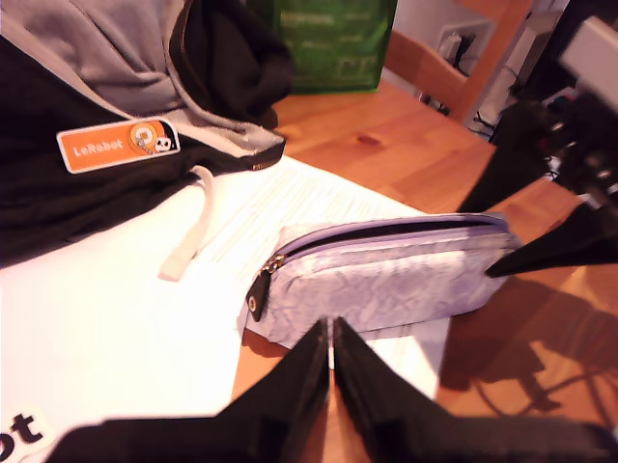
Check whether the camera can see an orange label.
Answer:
Yes.
